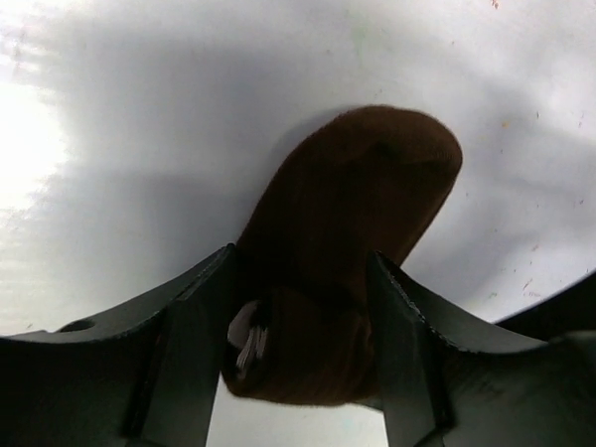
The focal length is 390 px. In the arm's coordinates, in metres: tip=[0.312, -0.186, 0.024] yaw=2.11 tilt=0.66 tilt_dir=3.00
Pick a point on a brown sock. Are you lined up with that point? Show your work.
Brown sock: at (365, 184)
Going straight down, the gripper lands at: (294, 250)
Gap right in the image ≈ 0.031 m
Gap up in the image ≈ 0.025 m
Image right, in the arm's axes = (cos(yaw), sin(yaw)) = (cos(2.11), sin(2.11)) = (-0.513, 0.858)
Image up, in the arm's axes = (-sin(yaw), cos(yaw)) = (-0.858, -0.513)
Move = gap right · image right + gap up · image up = 0.031 · (-0.513, 0.858) + 0.025 · (-0.858, -0.513) = (-0.037, 0.014) m
New position = tip + move = (0.312, -0.186) + (-0.037, 0.014) = (0.275, -0.172) m
Length of the move = √((-0.037)² + 0.014²) = 0.040 m
Lined up (within 0.02 m)? 0.040 ≥ 0.02, so no
